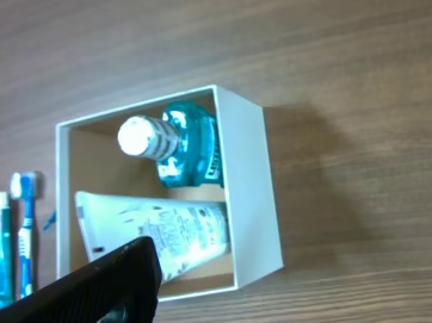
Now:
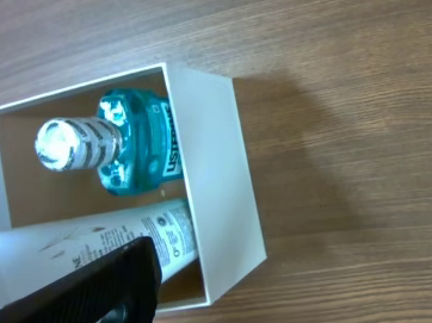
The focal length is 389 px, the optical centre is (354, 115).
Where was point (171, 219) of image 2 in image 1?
[209, 213]
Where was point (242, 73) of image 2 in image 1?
[272, 103]
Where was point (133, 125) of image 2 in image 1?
[189, 129]
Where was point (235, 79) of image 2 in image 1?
[265, 108]
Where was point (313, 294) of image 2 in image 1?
[324, 302]
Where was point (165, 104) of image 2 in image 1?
[212, 119]
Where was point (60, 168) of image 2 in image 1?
[136, 155]
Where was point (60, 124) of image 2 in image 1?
[140, 120]
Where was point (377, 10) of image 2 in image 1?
[387, 53]
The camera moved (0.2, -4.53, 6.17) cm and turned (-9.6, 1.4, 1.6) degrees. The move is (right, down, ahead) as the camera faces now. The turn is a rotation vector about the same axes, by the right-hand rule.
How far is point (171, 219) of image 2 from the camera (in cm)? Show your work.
Same point in image 1: (209, 213)
Lens distortion: small
Without the rotation = (209, 213) rotated by (9.6, -1.4, -1.6) degrees = (204, 150)
Shift in y = 150 - 219 = -69 px
Pixels from centre = 150 - 115 = 35 px
Depth = (focal length * move down - pixels from centre * move ahead) / shift = (389 * (-4.53) - 35 * 6.17) / (-69) = (-1762.17 - 215.95) / (-69) = -1978.12 / (-69) = 28.7 cm
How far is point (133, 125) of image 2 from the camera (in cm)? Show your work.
Same point in image 1: (189, 129)
Lens distortion: small
Without the rotation = (189, 129) rotated by (9.6, -1.4, -1.6) degrees = (176, 68)
Shift in y = 68 - 125 = -57 px
Pixels from centre = 68 - 115 = -47 px
Depth = (focal length * move down - pixels from centre * move ahead) / shift = (389 * (-4.53) - (-47) * 6.17) / (-57) = (-1762.17 - (-289.99)) / (-57) = -1472.18 / (-57) = 25.8 cm
